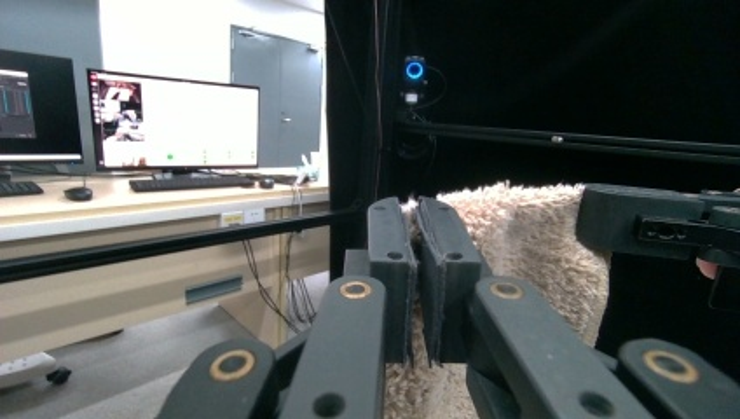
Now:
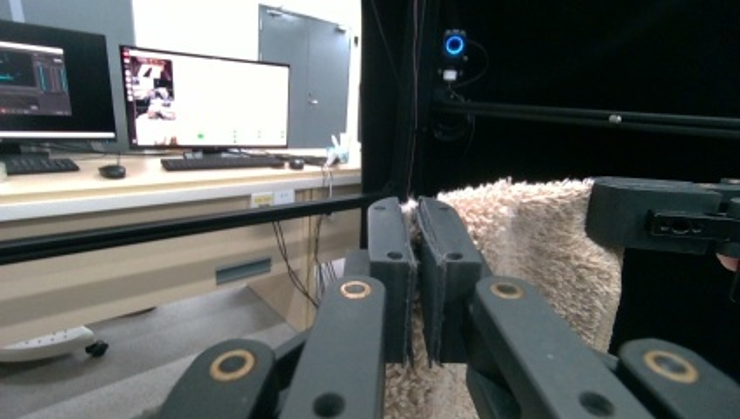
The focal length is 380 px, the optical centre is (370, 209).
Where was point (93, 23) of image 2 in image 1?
[59, 47]
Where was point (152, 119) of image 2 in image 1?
[120, 141]
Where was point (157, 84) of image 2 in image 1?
[125, 107]
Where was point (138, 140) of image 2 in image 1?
[106, 162]
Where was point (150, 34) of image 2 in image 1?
[118, 57]
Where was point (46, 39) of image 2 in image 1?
[10, 63]
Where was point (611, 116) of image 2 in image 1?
[554, 136]
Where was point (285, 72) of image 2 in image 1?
[255, 94]
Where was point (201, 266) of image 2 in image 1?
[171, 286]
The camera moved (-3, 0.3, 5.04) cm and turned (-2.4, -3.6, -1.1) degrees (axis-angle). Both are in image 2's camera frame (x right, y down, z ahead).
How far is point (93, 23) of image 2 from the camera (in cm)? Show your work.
Same point in image 1: (59, 47)
Lens distortion: small
Corrected for the turn = (59, 47) rotated by (2.4, 3.6, 1.1) degrees = (95, 30)
Shift in y = 30 - 23 = 7 px, too small to triangulate
Estimated depth ~ 138.0 cm
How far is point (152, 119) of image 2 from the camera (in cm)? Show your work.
Same point in image 1: (120, 141)
Lens distortion: small
Corrected for the turn = (120, 141) rotated by (2.4, 3.6, 1.1) degrees = (152, 123)
Shift in y = 123 - 119 = 4 px, too small to triangulate
Estimated depth ~ 138.8 cm
